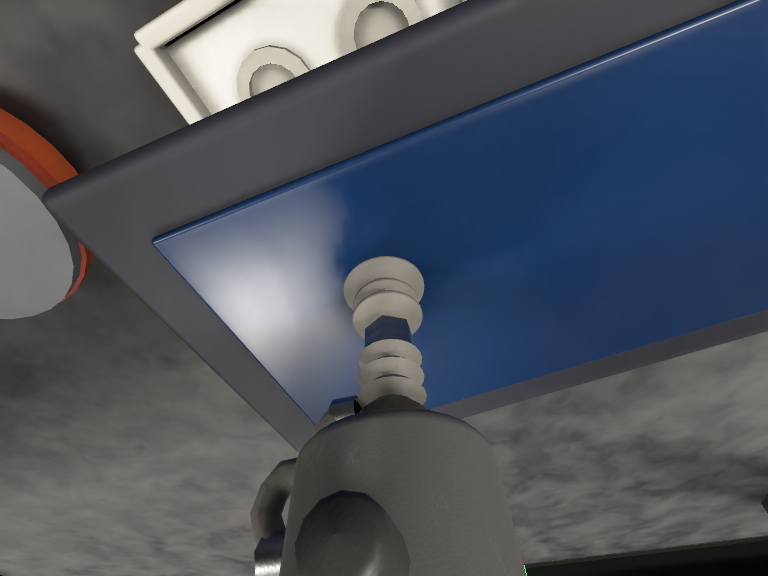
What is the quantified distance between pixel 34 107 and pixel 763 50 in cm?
28.0

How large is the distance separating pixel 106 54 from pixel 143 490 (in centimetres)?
45.0

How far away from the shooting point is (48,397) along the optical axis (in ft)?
1.130

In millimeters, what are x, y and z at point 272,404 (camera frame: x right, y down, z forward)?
(-44, 46, 162)

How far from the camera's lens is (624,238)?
12.2 cm

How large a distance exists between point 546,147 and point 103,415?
0.417 m

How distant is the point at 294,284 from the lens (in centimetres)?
12.2

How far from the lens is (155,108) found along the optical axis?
0.201 metres

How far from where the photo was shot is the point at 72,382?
0.333 meters

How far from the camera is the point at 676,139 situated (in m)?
0.104

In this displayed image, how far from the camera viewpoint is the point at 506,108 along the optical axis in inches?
3.74

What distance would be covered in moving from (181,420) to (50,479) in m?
0.200

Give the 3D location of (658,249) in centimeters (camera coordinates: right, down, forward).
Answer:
(8.5, -1.2, 12.6)

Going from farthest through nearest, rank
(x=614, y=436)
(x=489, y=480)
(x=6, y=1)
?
(x=614, y=436), (x=6, y=1), (x=489, y=480)

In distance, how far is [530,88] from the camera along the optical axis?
0.093 meters

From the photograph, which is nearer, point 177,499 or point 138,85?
point 138,85

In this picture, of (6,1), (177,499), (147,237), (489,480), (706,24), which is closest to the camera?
(489,480)

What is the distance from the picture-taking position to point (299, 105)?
0.306 ft

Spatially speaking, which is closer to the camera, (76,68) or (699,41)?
(699,41)

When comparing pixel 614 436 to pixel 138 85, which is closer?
pixel 138 85

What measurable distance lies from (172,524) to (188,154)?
0.576 m

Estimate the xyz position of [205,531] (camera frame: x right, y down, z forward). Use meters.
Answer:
(-0.233, 0.317, 0.531)

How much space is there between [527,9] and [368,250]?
6.6cm
